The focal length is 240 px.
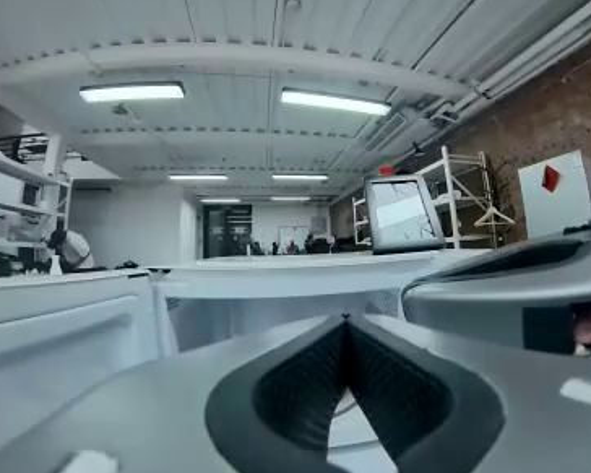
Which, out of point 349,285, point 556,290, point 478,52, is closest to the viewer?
point 556,290

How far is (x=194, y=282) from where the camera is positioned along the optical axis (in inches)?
10.88

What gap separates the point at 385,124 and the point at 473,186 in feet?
4.760

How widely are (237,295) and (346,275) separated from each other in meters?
0.122

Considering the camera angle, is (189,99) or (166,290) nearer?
(166,290)

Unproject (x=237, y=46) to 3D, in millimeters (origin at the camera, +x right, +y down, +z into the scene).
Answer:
(-598, -1677, 1839)

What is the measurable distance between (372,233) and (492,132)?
9.271 feet

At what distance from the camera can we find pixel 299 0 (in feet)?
4.504

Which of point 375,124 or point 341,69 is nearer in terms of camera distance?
point 341,69

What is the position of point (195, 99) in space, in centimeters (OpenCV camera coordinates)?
(-124.3, -155.8, 260.9)

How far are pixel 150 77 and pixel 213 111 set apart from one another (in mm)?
932

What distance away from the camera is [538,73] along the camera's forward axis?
126.9cm

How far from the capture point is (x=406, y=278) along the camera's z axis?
0.272 meters

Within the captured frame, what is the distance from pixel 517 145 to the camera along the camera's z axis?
1.711 meters

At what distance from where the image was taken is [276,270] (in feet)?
0.895

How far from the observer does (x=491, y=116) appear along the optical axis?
1950 mm

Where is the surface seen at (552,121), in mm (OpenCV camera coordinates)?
(2273, -976, 1281)

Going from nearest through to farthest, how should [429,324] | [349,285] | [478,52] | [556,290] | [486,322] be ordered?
[556,290], [486,322], [429,324], [349,285], [478,52]

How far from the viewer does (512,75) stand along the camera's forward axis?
1.440m

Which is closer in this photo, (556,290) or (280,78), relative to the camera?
(556,290)

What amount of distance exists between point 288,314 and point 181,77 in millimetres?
2686

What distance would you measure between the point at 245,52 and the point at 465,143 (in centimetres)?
267.5

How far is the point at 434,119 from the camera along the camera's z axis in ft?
8.037
